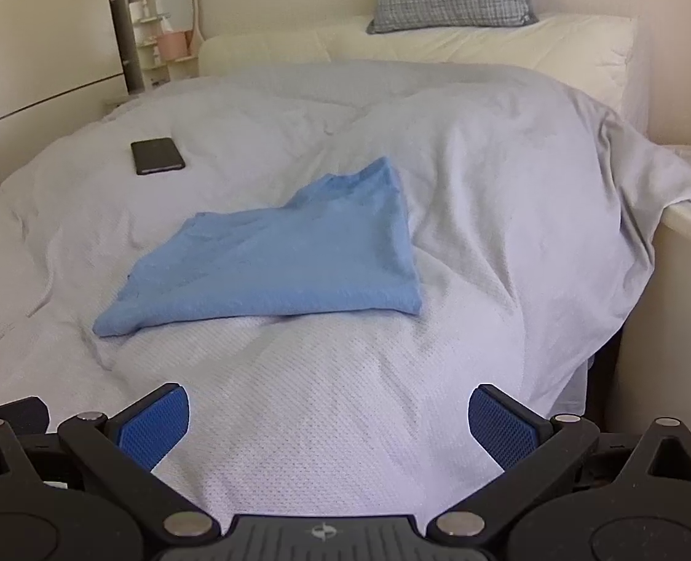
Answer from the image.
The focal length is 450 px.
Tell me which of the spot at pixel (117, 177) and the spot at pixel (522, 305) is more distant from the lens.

The spot at pixel (117, 177)

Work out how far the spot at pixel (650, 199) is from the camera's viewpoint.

Approximately 51.5 cm

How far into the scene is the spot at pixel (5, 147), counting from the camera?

Approximately 155.7 cm

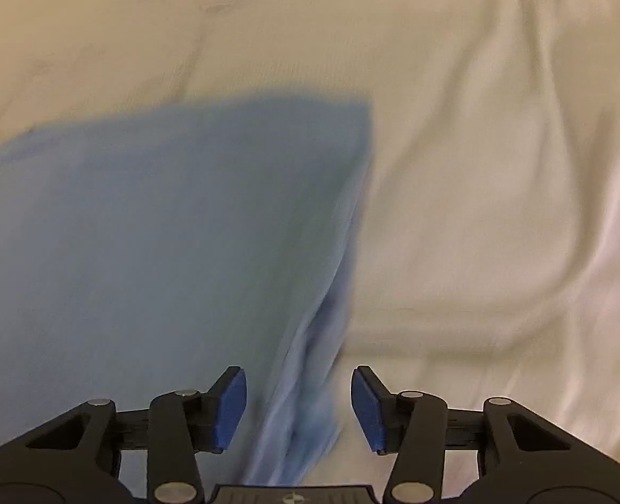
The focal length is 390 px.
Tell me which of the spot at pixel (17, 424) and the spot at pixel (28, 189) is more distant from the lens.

The spot at pixel (28, 189)

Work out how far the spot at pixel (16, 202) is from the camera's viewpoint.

Approximately 28.8 cm

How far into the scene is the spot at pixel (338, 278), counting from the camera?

Approximately 22.1 cm

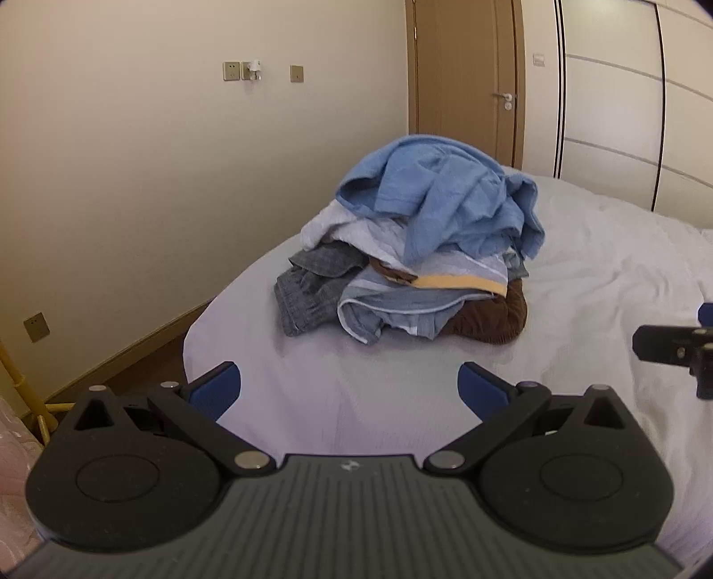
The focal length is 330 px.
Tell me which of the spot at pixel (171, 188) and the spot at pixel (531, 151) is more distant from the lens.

The spot at pixel (531, 151)

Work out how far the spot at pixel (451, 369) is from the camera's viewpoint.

Approximately 28.4 cm

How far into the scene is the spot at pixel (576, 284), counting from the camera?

Approximately 40.1 cm

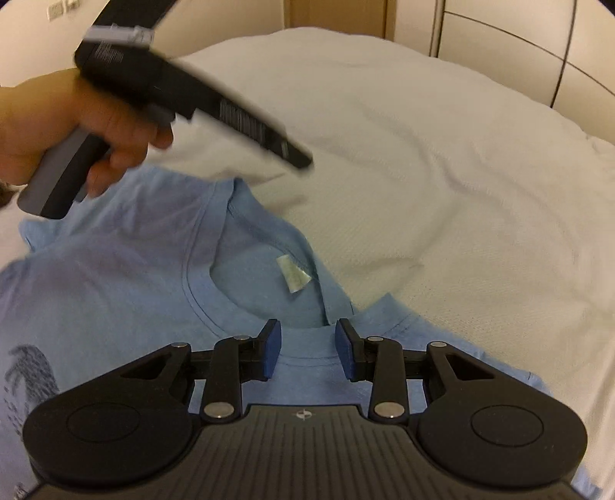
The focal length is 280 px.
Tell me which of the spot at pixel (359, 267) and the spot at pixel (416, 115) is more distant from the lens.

The spot at pixel (416, 115)

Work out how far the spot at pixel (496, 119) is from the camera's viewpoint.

Approximately 35.7 cm

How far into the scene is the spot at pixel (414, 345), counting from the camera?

Approximately 14.0 cm

